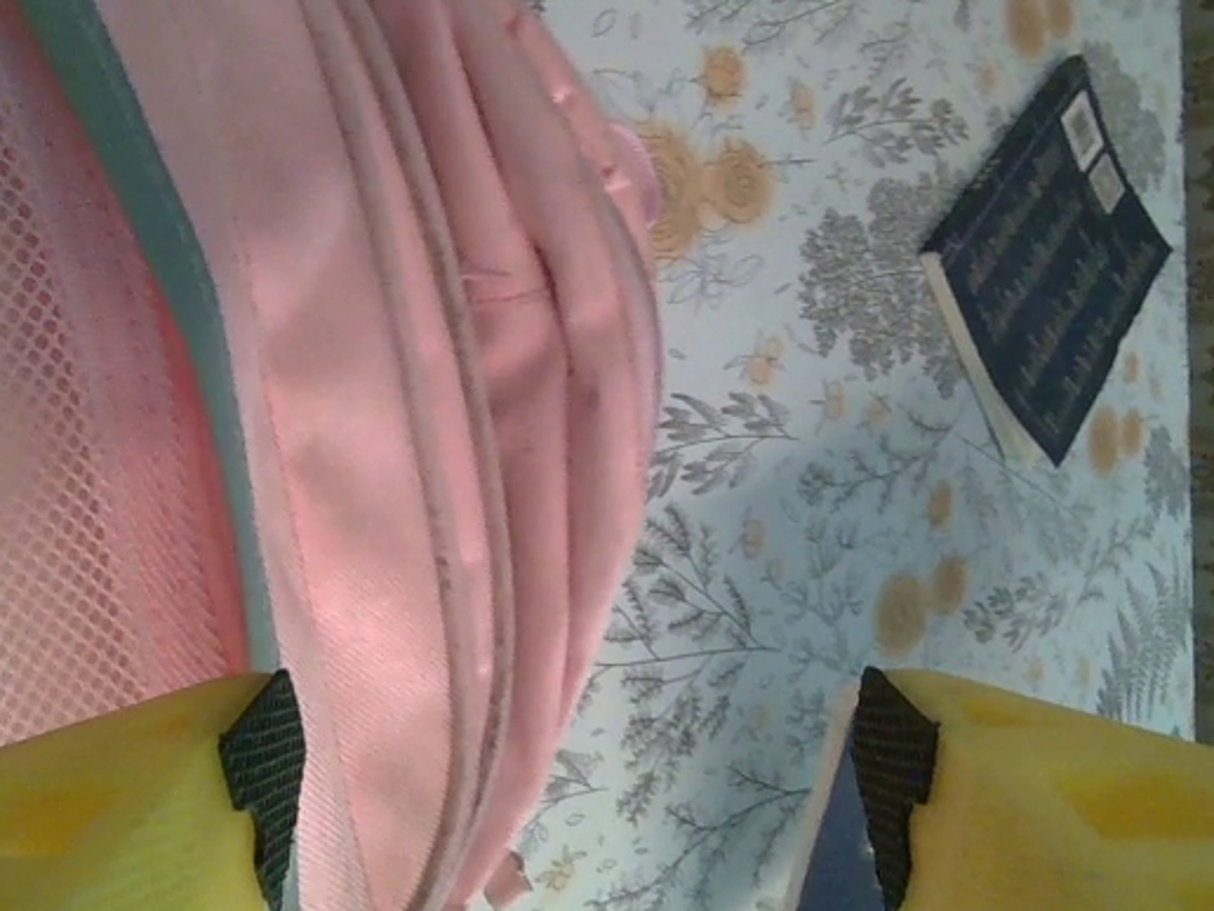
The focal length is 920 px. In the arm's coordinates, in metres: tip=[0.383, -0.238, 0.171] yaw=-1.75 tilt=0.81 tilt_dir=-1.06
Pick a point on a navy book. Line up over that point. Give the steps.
Navy book: at (1048, 307)
Where the gripper would land: (315, 609)
Gap right in the image ~ 0.411 m
Gap up in the image ~ 0.076 m
Image right, in the arm's axes = (cos(yaw), sin(yaw)) = (cos(-1.75), sin(-1.75)) = (-0.178, -0.984)
Image up, in the arm's axes = (-sin(yaw), cos(yaw)) = (0.984, -0.178)
Move = gap right * image right + gap up * image up = 0.411 * (-0.178, -0.984) + 0.076 * (0.984, -0.178) = (0.002, -0.418) m
Goal = tip + move = (0.383, -0.238) + (0.002, -0.418) = (0.385, -0.656) m
Length of the move = sqrt(0.002**2 + (-0.418)**2) = 0.418 m
Lined up already (within 0.02 m)? 0.418 >= 0.02, so no
